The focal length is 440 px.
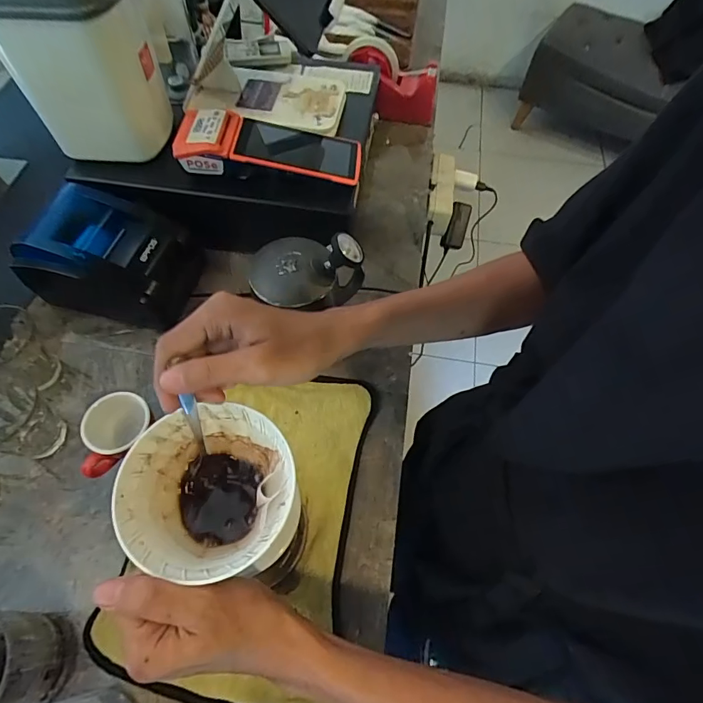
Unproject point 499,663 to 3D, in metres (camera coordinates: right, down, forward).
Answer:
(0.129, 0.272, 0.383)

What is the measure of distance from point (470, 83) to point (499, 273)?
258.8 centimetres

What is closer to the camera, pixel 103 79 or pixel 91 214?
pixel 103 79

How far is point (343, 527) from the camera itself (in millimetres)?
443

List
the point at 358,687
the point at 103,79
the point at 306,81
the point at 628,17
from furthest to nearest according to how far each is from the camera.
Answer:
the point at 628,17 → the point at 306,81 → the point at 103,79 → the point at 358,687

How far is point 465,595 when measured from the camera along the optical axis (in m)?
0.400

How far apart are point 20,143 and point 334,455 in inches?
26.77

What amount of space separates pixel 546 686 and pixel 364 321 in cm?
32.7

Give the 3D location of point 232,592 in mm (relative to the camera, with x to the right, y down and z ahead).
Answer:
(-72, 144, 263)

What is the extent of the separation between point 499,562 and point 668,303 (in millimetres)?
245

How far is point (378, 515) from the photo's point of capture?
1.484ft

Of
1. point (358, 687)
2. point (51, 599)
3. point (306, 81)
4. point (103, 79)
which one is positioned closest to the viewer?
point (358, 687)

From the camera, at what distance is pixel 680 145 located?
0.795 ft

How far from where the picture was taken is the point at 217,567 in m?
0.265

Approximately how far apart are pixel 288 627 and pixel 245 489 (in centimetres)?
9.3

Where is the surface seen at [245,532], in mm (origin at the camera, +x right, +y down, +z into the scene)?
(-72, 123, 300)

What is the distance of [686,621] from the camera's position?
0.209 m

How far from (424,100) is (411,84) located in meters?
0.035

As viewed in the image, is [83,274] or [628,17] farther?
[628,17]

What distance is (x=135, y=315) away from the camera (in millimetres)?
527

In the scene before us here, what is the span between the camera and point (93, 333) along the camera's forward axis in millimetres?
560

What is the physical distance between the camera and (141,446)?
0.977 feet
